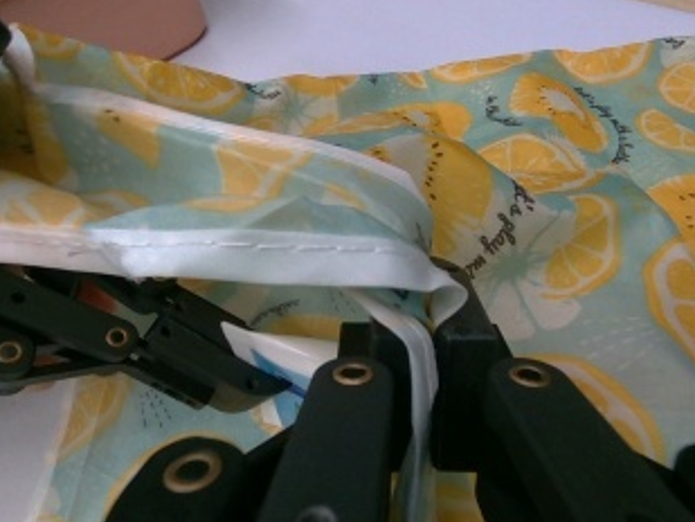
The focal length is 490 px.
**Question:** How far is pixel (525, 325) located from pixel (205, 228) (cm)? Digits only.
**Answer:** 11.9

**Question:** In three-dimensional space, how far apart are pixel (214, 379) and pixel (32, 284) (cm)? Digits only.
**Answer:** 4.2

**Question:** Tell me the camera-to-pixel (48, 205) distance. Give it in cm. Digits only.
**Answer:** 9.7

